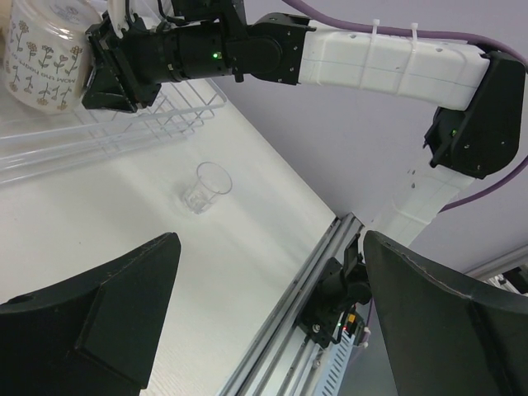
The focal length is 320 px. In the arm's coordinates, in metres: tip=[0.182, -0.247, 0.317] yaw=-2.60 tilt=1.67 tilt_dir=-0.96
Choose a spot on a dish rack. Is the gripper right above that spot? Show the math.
Dish rack: at (41, 143)
Going straight down, the gripper lands: below the picture
Offset right in the picture ≈ -0.192 m
Offset up in the picture ≈ 0.275 m
Picture right, in the arm's axes = (cos(yaw), sin(yaw)) = (cos(-2.60), sin(-2.60)) = (-0.857, -0.516)
Picture up, in the arm's axes = (-sin(yaw), cos(yaw)) = (0.516, -0.857)
Move = offset right × picture right + offset up × picture up = -0.192 × (-0.857, -0.516) + 0.275 × (0.516, -0.857) = (0.306, -0.137) m
Goal = tip + move = (0.182, -0.247) + (0.306, -0.137) = (0.488, -0.384) m
Distance to move = √(0.306² + (-0.137)²) = 0.335 m
Lined up (within 0.02 m)? 0.335 ≥ 0.02, so no
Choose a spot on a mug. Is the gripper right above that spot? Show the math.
Mug: at (46, 57)
Going straight down, the gripper lands: below the picture
Offset right in the picture ≈ -0.201 m
Offset up in the picture ≈ 0.263 m
Picture right, in the arm's axes = (cos(yaw), sin(yaw)) = (cos(-2.60), sin(-2.60)) = (-0.857, -0.516)
Picture up, in the arm's axes = (-sin(yaw), cos(yaw)) = (0.516, -0.857)
Move = offset right × picture right + offset up × picture up = -0.201 × (-0.857, -0.516) + 0.263 × (0.516, -0.857) = (0.308, -0.122) m
Goal = tip + move = (0.182, -0.247) + (0.308, -0.122) = (0.490, -0.369) m
Distance to move = √(0.308² + (-0.122)²) = 0.331 m
Lined up (within 0.02 m)? 0.331 ≥ 0.02, so no
